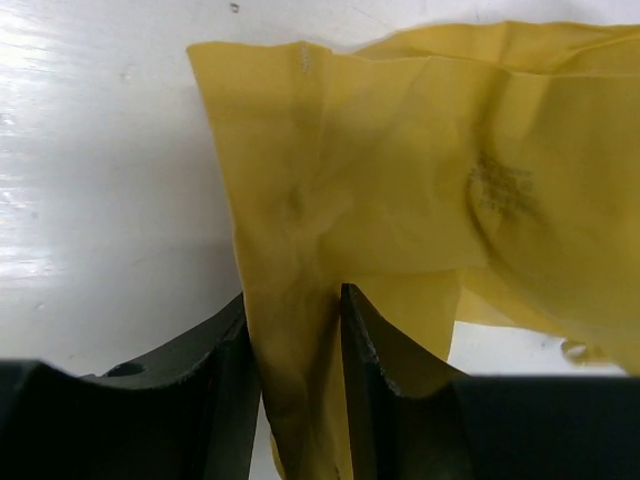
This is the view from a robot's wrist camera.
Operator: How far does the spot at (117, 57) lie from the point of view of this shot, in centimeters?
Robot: 13
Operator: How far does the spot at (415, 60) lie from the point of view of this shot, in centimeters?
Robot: 16
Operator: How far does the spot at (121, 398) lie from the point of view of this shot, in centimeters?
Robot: 5
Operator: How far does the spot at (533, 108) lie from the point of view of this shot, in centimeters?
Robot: 18
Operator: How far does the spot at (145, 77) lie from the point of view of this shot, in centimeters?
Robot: 13
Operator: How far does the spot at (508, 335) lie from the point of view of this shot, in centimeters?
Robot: 24
